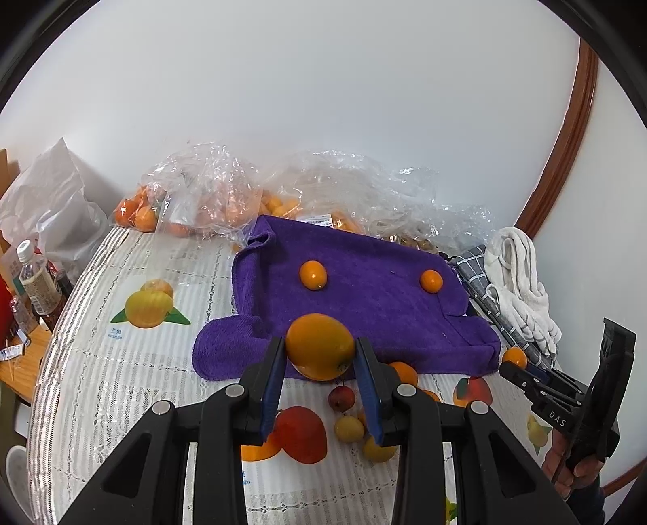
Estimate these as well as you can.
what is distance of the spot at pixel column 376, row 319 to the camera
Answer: Approx. 298 mm
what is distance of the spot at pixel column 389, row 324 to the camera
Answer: Approx. 299 mm
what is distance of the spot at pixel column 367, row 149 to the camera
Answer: Approx. 397 mm
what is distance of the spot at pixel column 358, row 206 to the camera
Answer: Approx. 394 mm
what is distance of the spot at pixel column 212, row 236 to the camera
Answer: Approx. 308 mm
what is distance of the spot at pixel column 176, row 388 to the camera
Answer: Approx. 168 mm
